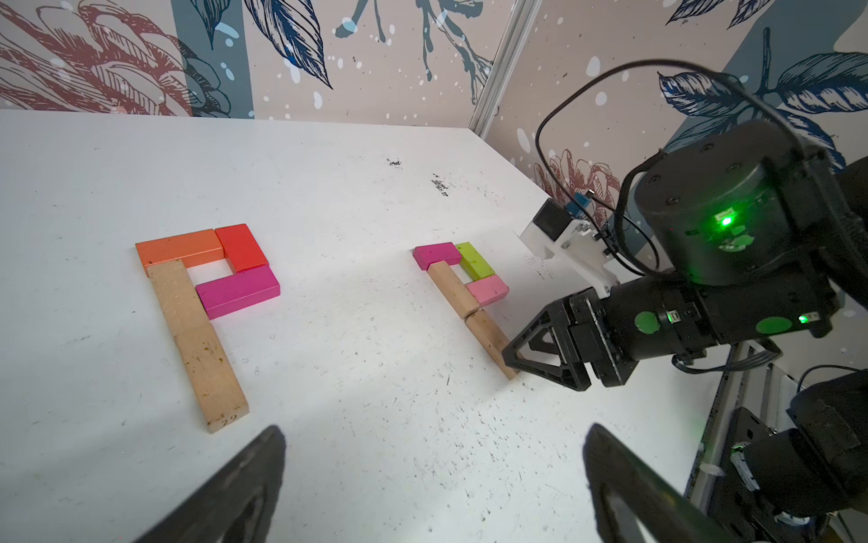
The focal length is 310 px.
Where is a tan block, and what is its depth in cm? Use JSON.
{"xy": [221, 398], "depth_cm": 21.3}
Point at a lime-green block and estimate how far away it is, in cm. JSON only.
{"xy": [474, 264], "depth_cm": 41.3}
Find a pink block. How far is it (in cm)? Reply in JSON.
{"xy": [227, 295], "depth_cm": 26.7}
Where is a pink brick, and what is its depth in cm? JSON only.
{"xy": [489, 289], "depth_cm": 38.8}
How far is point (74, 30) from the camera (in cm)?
36.5
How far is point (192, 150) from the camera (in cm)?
40.1
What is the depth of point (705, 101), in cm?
49.7
